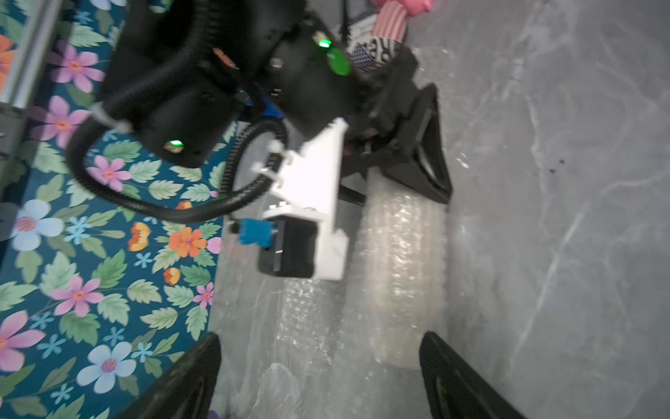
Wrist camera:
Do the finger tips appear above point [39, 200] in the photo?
No.

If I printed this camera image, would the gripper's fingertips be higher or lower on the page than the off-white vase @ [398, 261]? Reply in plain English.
In the camera image, the gripper's fingertips appear lower than the off-white vase @ [398, 261].

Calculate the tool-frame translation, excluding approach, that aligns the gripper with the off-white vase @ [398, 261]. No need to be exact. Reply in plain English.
The sideways and vertical offset from the gripper's axis to the off-white vase @ [398, 261] is 6 centimeters right and 3 centimeters down.

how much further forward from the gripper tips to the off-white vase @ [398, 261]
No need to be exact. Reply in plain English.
Moving straight along its axis, the tool tip reaches the level of the off-white vase @ [398, 261] after 9 centimeters.

